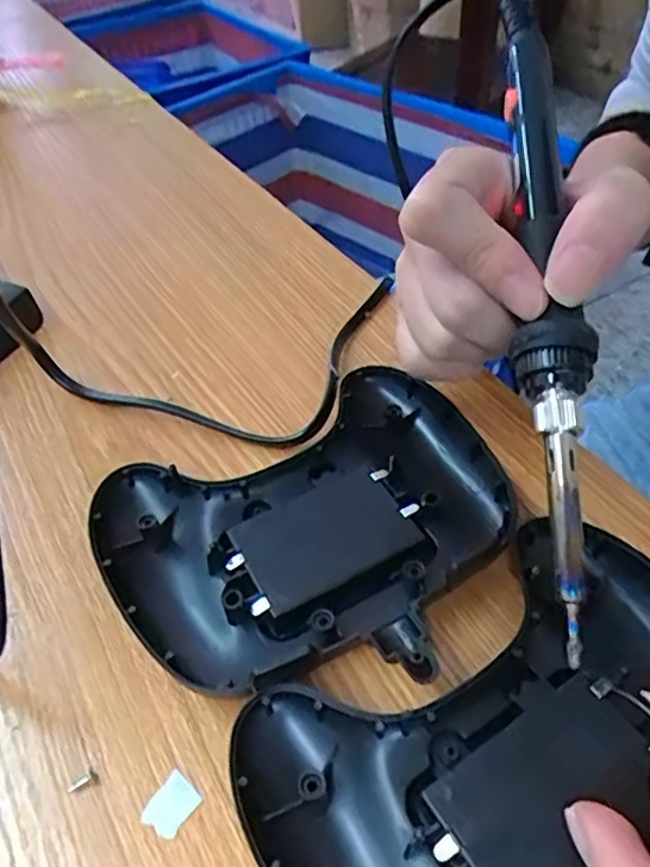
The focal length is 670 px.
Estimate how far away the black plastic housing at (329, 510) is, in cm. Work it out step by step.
Edge pixels: (89, 526), (516, 526)
Real size ≈ 13.1 cm
Size in the image = 516 - 89 = 427 px
Distance = focal length · real size / size in the image = 670 · 13.1 / 427 = 20.6 cm
